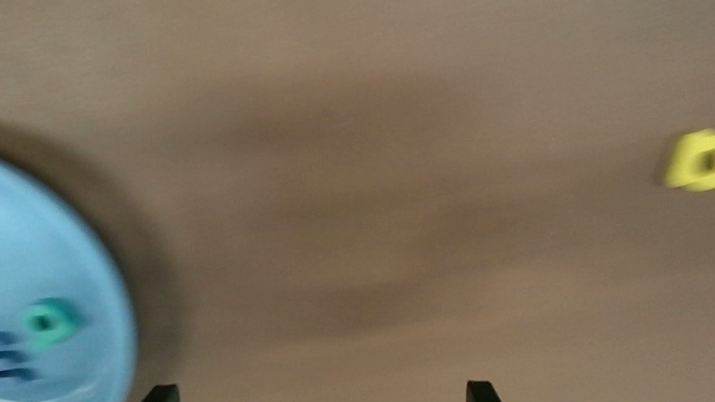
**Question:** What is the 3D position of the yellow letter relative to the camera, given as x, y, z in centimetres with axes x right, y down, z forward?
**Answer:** (15.4, -2.2, 20.8)

